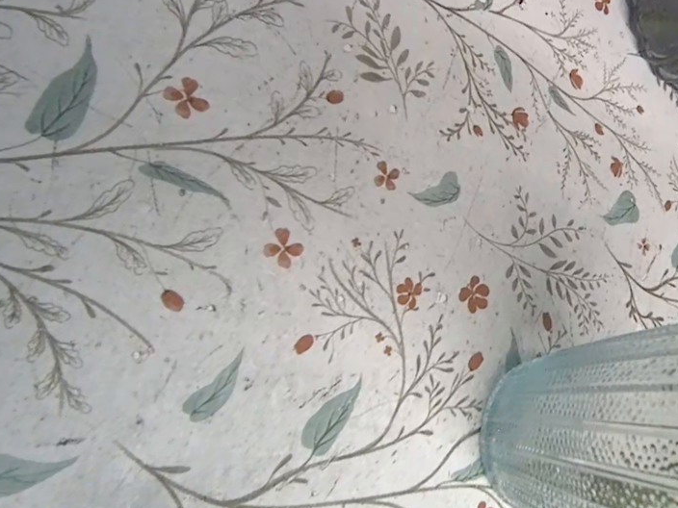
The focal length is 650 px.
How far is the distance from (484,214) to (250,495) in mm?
150

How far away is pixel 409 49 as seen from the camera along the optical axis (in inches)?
12.08

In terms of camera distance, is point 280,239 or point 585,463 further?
point 280,239

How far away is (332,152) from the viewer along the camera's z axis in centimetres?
28.7

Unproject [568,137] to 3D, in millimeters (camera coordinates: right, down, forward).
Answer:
(129, -61, 346)

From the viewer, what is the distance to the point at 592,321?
1.121ft

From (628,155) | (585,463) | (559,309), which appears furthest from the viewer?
(628,155)

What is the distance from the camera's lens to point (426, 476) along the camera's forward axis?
0.291 meters

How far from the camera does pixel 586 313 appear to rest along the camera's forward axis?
341 millimetres

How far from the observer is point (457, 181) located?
311 millimetres

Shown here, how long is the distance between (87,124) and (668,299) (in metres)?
0.315

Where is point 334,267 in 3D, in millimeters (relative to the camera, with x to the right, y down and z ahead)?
(1, 5, 282)

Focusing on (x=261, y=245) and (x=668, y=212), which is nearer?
(x=261, y=245)

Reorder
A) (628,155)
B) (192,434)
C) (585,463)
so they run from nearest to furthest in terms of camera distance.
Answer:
(585,463) < (192,434) < (628,155)

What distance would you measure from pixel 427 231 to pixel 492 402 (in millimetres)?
80

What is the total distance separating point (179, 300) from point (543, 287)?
0.565 feet

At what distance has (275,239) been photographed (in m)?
0.274

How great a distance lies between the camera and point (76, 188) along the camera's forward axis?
0.248 metres

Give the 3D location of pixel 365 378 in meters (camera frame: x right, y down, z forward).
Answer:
(0.014, 0.048, 0.283)

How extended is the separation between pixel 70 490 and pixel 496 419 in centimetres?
15.5

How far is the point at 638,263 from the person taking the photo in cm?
36.3

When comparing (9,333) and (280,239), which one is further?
(280,239)

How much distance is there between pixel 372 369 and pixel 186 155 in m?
0.107
